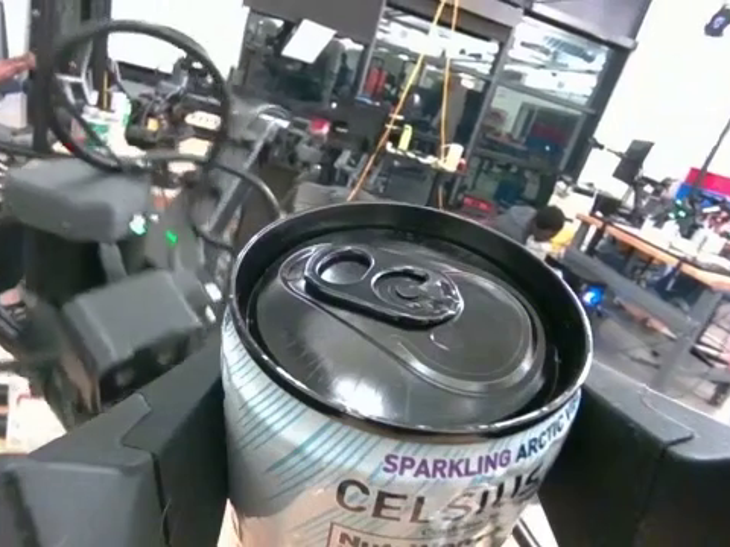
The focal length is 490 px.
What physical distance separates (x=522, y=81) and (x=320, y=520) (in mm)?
5261

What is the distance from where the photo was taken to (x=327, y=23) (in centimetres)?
398.8

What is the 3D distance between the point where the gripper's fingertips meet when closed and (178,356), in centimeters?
13.9

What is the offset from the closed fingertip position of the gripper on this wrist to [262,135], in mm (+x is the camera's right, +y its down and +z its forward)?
(-95, -139, 320)

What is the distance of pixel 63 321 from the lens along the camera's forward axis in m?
0.196

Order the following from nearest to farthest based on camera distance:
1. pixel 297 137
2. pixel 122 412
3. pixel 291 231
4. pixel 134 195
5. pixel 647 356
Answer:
pixel 122 412 < pixel 291 231 < pixel 134 195 < pixel 297 137 < pixel 647 356

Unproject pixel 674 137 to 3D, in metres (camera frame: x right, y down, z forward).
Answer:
(2.690, -1.188, 4.411)

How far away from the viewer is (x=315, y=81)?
411.7 cm

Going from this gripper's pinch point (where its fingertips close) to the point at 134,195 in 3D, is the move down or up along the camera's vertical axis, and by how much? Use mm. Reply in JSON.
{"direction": "up", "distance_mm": 57}

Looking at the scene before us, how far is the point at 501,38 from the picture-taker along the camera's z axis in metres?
4.545

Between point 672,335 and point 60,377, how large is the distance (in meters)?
3.633

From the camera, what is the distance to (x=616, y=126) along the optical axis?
4.816 meters

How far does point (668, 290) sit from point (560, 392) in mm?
3705

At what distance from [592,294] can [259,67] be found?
3.081 m

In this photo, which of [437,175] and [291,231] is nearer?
[291,231]

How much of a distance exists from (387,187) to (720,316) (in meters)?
2.682

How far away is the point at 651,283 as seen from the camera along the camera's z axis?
3.401m

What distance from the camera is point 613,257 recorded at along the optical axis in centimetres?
364.3

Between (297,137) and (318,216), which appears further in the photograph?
(297,137)

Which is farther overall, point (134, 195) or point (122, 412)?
point (134, 195)

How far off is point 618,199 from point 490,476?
13.399 ft

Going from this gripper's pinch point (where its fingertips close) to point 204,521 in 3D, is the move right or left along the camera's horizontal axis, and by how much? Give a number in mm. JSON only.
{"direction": "left", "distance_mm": 30}

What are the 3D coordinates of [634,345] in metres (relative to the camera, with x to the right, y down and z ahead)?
(1.821, 0.487, 3.432)

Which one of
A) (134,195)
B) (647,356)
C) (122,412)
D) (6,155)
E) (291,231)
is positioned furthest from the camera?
(647,356)

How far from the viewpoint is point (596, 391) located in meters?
0.077

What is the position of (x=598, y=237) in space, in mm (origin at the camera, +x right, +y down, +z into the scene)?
(1706, -265, 3708)

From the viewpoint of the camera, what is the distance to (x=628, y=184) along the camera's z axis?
3721 millimetres
